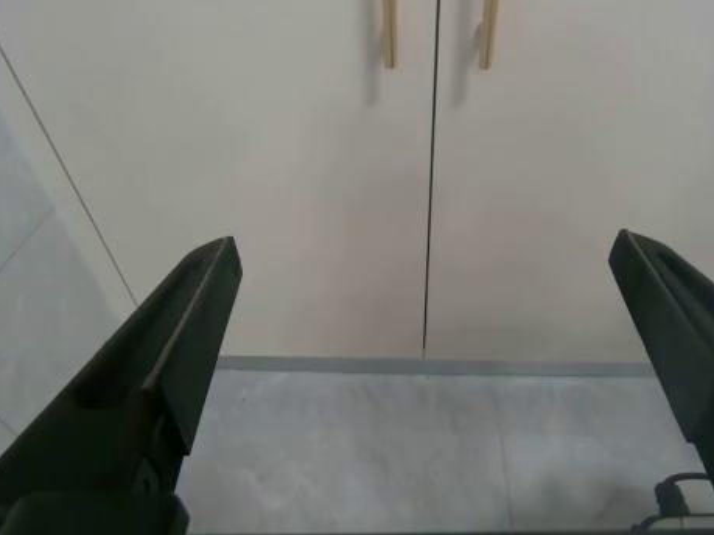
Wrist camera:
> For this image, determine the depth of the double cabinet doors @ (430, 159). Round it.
20 inches
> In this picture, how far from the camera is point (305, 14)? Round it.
16 inches
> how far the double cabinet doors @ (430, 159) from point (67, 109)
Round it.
14 inches
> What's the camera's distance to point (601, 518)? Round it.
26 inches
